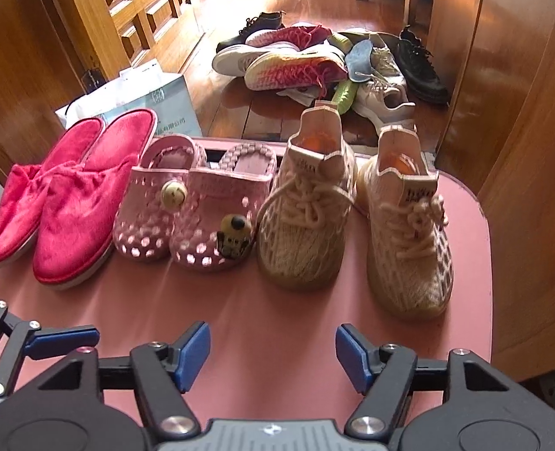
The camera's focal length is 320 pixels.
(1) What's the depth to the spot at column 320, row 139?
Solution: roughly 0.26 m
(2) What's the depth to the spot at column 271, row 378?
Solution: roughly 0.22 m
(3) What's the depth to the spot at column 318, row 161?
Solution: roughly 0.23 m
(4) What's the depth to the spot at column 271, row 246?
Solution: roughly 0.25 m
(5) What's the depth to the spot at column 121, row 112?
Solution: roughly 0.46 m
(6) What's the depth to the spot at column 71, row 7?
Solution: roughly 0.45 m
